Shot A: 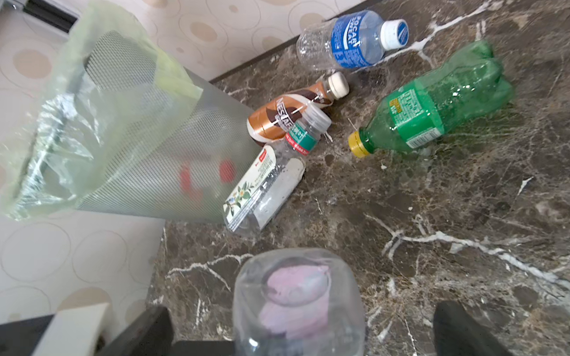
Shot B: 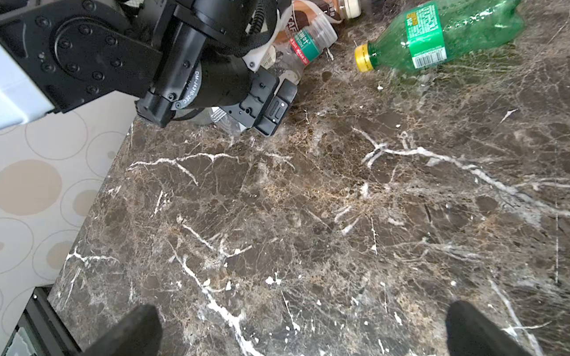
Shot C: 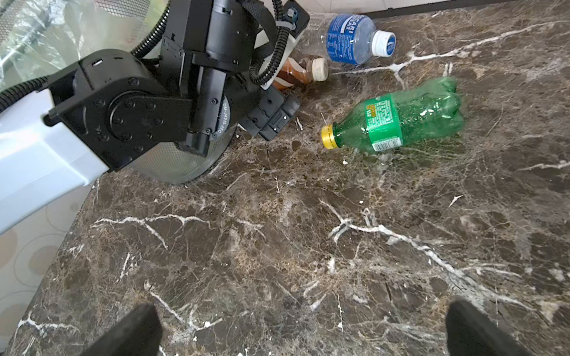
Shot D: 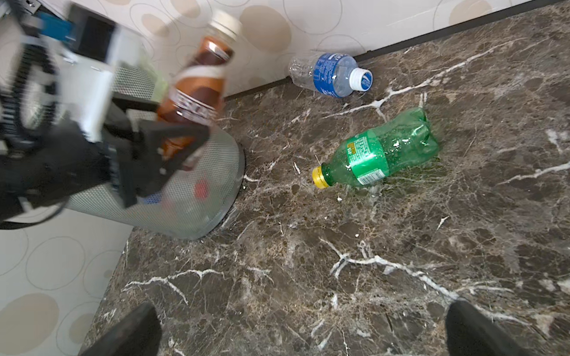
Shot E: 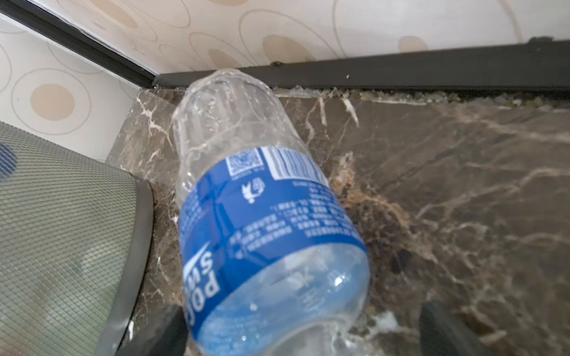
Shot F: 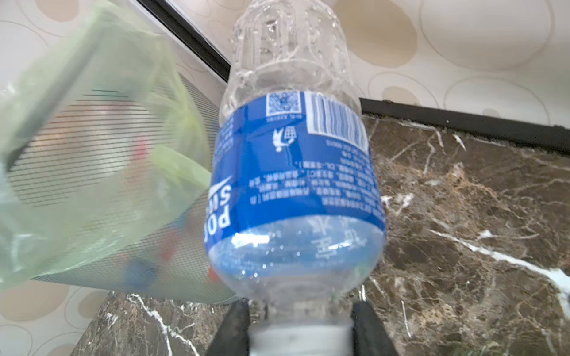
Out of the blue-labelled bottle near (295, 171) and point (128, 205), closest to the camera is the blue-labelled bottle near (295, 171).
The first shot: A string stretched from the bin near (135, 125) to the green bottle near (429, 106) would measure 31.4 cm.
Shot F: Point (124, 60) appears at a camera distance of 21.9 cm.
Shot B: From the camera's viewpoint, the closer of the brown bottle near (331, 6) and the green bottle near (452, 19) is the green bottle.
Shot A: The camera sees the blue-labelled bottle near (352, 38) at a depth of 34.8 cm.
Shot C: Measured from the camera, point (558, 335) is 23.9 cm away.
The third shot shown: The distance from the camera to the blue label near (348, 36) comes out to 38.7 cm.
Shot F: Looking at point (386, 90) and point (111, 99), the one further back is point (386, 90).
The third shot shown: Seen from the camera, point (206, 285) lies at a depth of 43.1 cm.
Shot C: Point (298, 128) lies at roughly 45.0 cm from the camera.
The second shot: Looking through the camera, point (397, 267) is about 28.3 cm away.
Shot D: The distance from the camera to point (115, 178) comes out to 26.3 cm.
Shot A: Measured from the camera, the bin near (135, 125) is 34.5 cm away.
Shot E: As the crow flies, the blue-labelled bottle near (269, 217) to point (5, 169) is 24.8 cm.
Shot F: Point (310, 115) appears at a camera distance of 9.6 cm.
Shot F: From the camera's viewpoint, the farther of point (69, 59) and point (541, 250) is point (541, 250).
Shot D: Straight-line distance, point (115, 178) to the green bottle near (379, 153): 26.7 cm.
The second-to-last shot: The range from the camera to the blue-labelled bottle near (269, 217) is 8.6 cm.
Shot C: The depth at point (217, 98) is 25.4 cm.
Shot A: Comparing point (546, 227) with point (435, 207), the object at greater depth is point (435, 207).
